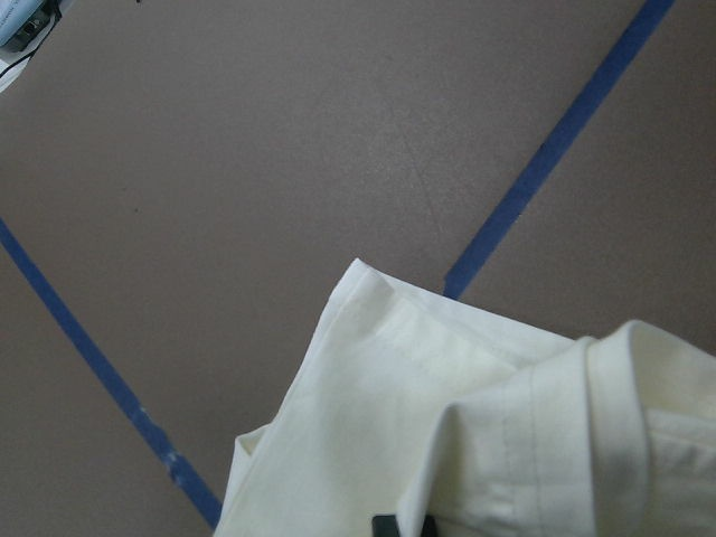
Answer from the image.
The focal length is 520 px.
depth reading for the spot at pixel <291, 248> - 25 cm
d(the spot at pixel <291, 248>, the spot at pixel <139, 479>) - 13 cm
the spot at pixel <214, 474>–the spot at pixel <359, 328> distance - 9 cm
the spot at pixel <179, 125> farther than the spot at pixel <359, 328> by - 10 cm
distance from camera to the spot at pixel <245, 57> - 31 cm
